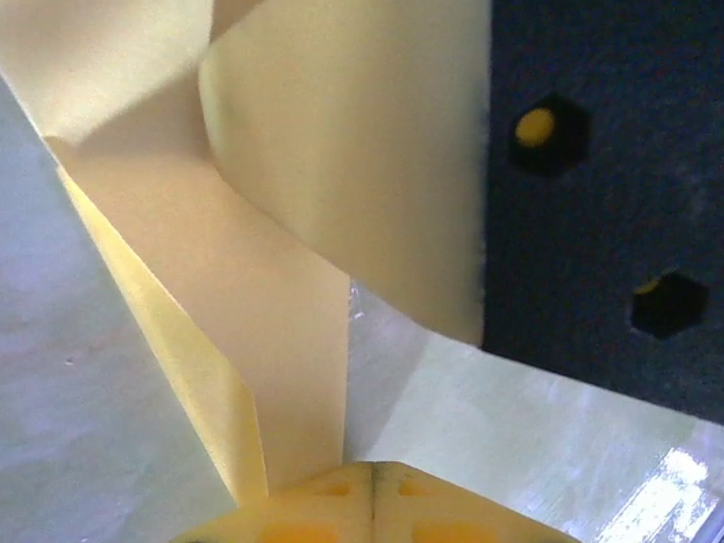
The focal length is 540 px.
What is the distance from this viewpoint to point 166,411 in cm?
7.3

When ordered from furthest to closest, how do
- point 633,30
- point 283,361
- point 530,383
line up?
point 530,383 > point 283,361 > point 633,30

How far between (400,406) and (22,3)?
80 millimetres

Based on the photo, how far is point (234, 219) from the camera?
0.236 ft

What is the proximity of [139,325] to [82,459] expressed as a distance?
0.73 inches

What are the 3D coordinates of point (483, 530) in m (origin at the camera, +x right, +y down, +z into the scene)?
(0.016, 0.034, 0.068)

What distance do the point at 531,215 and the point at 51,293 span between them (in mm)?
54

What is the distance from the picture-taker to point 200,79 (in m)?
0.063

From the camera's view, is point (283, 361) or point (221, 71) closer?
point (221, 71)

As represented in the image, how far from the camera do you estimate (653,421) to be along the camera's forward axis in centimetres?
16.9

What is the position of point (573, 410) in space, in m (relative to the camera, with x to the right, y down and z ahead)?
(0.055, 0.036, 0.137)

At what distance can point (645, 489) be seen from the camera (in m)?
0.176

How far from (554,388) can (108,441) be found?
0.101 meters

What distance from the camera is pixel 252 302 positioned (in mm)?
75

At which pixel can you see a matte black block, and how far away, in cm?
(640, 168), 3.9 cm

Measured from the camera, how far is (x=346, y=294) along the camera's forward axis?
3.35 inches

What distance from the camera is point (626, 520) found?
172 millimetres

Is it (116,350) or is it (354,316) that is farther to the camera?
(354,316)
